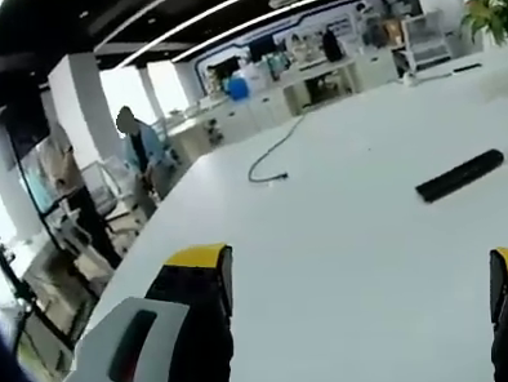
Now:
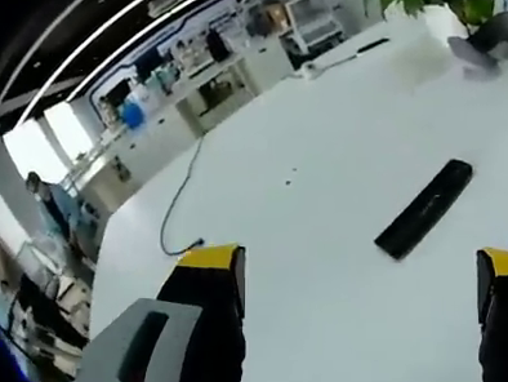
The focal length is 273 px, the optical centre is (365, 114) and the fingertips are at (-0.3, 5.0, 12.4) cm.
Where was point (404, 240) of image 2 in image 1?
[438, 190]
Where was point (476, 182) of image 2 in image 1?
[505, 168]
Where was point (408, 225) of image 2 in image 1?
[445, 182]
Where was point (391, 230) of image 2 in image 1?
[431, 183]
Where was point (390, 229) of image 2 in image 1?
[431, 182]
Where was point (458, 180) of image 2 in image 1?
[491, 162]
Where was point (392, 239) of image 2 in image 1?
[430, 188]
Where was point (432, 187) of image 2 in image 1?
[471, 163]
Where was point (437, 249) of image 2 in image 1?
[460, 202]
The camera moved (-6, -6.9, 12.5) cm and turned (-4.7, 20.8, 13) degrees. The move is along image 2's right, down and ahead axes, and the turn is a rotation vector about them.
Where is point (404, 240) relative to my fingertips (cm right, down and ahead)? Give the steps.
In image 1: (438, 190)
Lens distortion: too large to triangulate
Estimated depth ≈ 27.6 cm
Right of the camera ≈ 4.3 cm
Down from the camera ≈ 13.8 cm
Offset = (right, down, depth) − fingertips = (4.3, 13.8, 27.6) − (-0.3, 5.0, 12.4) = (4.6, 8.8, 15.2) cm
Between the fingers? no
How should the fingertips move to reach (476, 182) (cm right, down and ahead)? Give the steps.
In image 1: (505, 168)
Lens distortion: too large to triangulate
Estimated depth ≈ 31.1 cm
Right of the camera ≈ 13.8 cm
Down from the camera ≈ 8.4 cm
Offset = (right, down, depth) − fingertips = (13.8, 8.4, 31.1) − (-0.3, 5.0, 12.4) = (14.1, 3.4, 18.7) cm
Between the fingers? no
